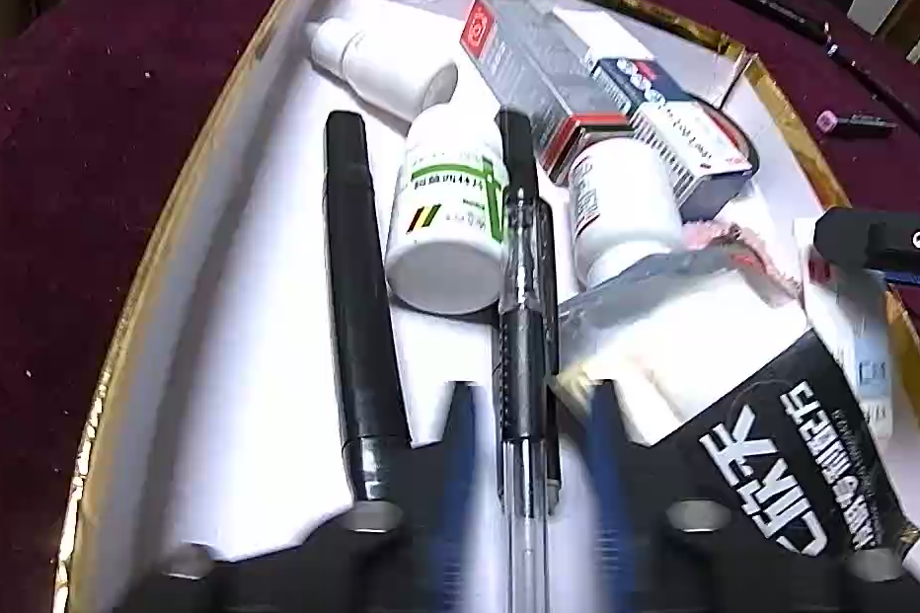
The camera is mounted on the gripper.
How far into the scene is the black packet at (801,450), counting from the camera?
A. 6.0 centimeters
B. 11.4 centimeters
B.
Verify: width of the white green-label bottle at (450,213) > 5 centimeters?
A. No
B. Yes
A.
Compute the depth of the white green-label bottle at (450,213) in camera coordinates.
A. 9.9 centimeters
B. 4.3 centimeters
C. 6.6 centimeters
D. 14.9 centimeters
D.
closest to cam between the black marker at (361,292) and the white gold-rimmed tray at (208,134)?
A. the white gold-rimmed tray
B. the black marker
A.
